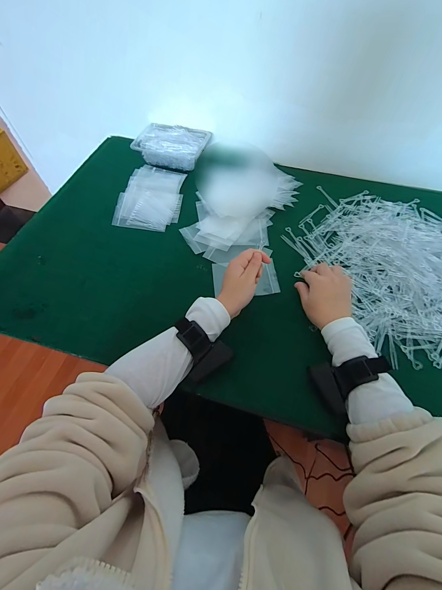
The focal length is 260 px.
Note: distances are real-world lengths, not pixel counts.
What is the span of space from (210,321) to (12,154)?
2.118 metres

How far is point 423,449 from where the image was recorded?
284mm

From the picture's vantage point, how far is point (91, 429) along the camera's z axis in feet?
0.917

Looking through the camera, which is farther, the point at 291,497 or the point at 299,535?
the point at 291,497

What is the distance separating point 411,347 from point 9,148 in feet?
7.626

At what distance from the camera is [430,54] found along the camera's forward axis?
2.082ft

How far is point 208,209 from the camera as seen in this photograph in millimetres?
590

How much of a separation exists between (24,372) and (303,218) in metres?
1.359

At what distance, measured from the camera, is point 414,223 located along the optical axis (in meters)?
0.555

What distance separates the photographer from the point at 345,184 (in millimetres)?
669

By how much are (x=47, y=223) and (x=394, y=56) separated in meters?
0.951

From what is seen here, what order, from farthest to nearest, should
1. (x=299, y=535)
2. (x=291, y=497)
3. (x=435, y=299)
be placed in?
(x=435, y=299) > (x=291, y=497) > (x=299, y=535)

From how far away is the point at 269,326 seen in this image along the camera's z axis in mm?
528

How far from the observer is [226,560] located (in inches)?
9.89

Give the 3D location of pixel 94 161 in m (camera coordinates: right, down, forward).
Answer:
(-0.335, -0.353, 0.697)

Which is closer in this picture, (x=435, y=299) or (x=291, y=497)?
(x=291, y=497)

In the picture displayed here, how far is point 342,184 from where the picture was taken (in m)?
0.671

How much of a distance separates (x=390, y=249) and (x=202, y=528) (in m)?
0.544

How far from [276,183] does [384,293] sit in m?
0.342

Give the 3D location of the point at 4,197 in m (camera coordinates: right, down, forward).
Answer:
(-1.398, -0.631, 1.700)

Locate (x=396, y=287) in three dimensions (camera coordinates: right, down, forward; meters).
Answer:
(0.320, -0.013, 0.480)

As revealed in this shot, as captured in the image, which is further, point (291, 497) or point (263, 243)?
point (263, 243)

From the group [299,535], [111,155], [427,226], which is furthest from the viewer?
[111,155]
